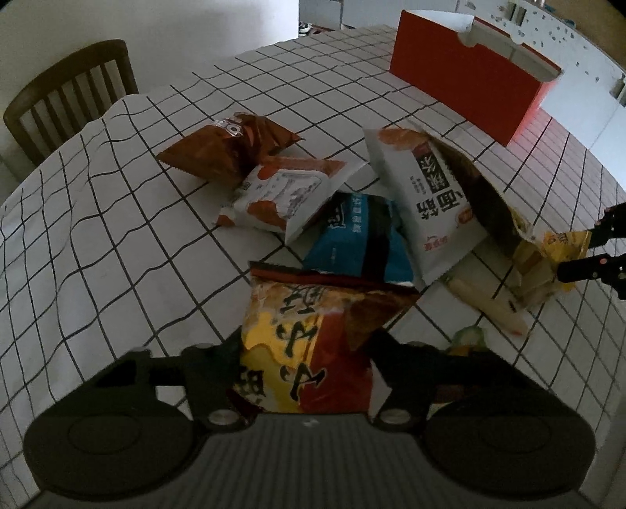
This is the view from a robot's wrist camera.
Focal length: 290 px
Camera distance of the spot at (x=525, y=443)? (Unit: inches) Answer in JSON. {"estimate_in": 1.6}
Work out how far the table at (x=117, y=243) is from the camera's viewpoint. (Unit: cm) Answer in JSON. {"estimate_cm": 20.6}
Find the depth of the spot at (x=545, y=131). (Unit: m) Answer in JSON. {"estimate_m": 0.336}
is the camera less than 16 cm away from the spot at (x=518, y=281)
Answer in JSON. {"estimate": false}
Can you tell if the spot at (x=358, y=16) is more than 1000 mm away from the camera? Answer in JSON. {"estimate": true}
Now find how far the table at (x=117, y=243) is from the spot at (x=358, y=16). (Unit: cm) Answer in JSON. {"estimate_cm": 259.6}
